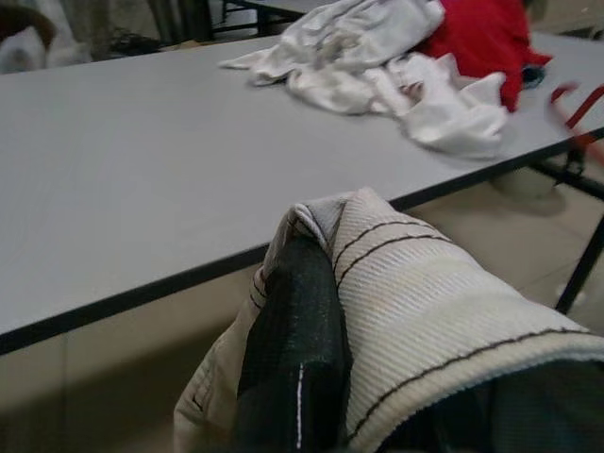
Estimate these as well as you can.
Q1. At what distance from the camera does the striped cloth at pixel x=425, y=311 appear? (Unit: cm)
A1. The depth is 5.8 cm.

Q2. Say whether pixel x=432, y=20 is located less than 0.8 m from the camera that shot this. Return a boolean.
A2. True

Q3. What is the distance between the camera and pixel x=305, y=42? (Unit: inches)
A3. Roughly 21.6 in.

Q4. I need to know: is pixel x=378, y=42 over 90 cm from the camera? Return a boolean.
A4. False

